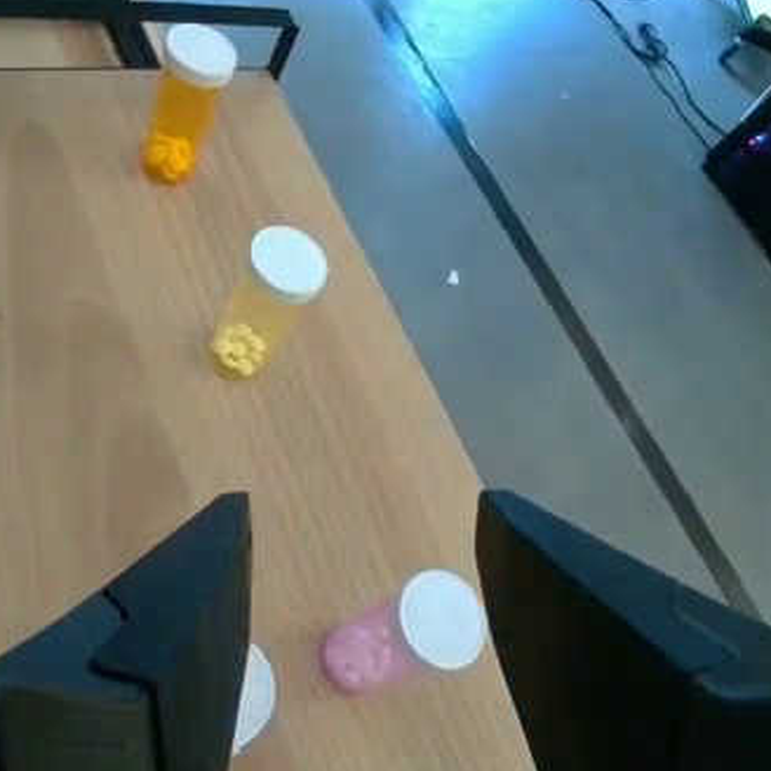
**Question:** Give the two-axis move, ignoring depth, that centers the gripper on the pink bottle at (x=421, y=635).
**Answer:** Right by 1.9 centimetres and down by 7.3 centimetres.

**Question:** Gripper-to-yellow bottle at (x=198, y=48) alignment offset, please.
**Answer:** Left by 5.0 centimetres and up by 7.6 centimetres.

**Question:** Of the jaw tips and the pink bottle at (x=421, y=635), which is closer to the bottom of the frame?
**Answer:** The pink bottle at (x=421, y=635).

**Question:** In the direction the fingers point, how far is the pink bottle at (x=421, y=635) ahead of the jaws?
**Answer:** Approximately 6.7 centimetres.

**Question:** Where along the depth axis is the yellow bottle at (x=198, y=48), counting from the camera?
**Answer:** Approximately 27.7 centimetres.

